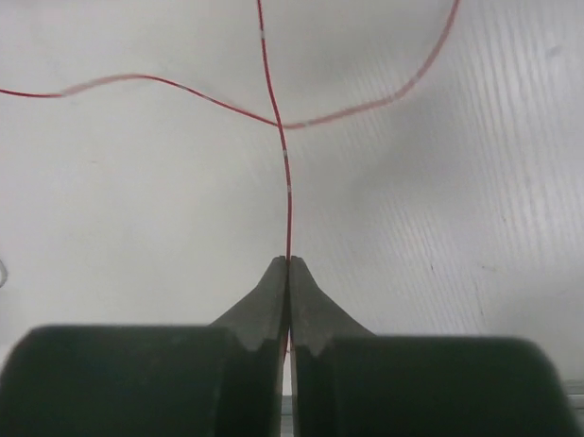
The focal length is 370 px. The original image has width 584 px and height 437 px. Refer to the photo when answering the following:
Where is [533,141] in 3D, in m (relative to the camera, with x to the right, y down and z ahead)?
(0.124, -0.040, 0.189)

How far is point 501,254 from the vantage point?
0.211 metres

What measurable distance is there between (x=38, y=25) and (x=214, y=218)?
19.3cm

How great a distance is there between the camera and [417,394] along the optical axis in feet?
0.099

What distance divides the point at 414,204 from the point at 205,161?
14.2cm

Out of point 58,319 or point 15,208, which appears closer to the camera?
point 15,208

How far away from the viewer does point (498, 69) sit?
18.5 cm

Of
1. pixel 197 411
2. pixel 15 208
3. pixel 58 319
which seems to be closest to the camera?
pixel 197 411

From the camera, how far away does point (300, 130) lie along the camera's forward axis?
8.99 inches

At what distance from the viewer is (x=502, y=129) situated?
0.630 feet

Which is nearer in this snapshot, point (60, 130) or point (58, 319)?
point (60, 130)

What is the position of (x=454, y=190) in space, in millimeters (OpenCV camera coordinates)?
(92, -16, 209)

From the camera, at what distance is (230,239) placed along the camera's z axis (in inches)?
10.65

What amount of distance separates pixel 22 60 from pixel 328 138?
9.93 inches

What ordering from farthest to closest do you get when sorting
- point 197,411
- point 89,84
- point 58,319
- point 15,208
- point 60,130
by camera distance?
point 58,319, point 15,208, point 60,130, point 89,84, point 197,411

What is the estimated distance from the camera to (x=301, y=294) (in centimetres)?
10.1

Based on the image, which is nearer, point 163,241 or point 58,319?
point 163,241

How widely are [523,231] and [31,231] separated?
1.319ft

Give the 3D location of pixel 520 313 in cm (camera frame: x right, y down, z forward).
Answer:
(13.6, 5.7, 21.7)

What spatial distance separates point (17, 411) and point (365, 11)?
0.218 meters

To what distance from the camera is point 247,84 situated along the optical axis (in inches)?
9.09

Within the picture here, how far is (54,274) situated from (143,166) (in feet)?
0.556

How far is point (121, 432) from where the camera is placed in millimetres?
28
